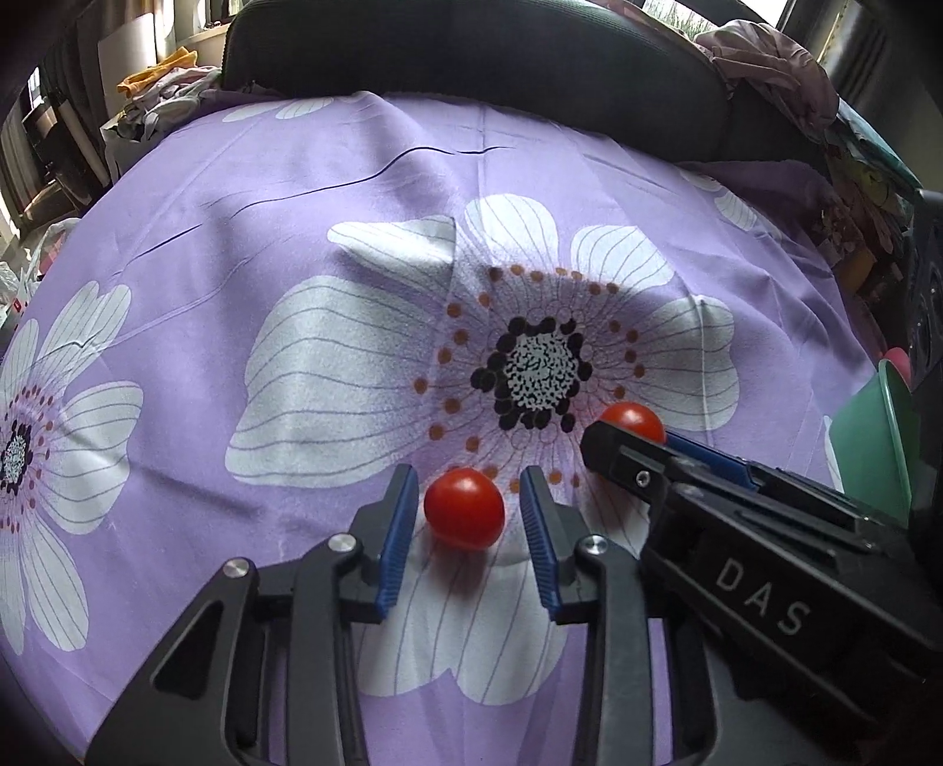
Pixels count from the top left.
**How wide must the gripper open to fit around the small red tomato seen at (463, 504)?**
2.4 centimeters

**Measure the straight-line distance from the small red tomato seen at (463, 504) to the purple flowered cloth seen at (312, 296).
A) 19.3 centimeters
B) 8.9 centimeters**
B

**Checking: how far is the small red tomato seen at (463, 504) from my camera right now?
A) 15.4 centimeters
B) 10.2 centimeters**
B

